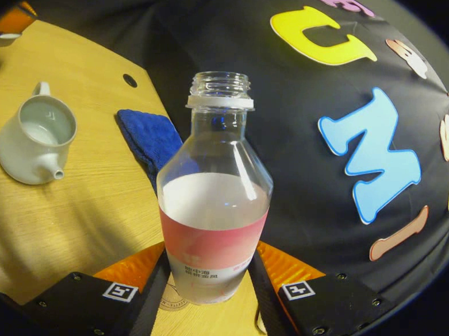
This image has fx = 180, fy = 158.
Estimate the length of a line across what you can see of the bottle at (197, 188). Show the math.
Real size ≈ 5.4 cm
Opposite edges: (158, 194), (272, 179)
Size in the image = √((272 − 158)² + (194 − 179)²) = 115 px
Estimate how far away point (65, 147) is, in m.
0.121
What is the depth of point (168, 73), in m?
0.511
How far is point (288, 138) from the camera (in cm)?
44.5
